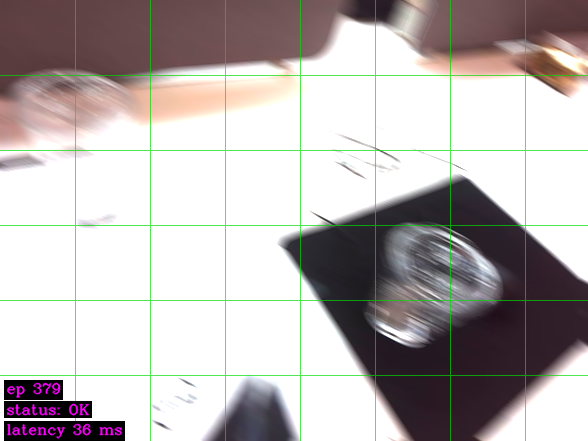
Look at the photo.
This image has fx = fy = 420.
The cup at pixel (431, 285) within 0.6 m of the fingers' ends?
yes
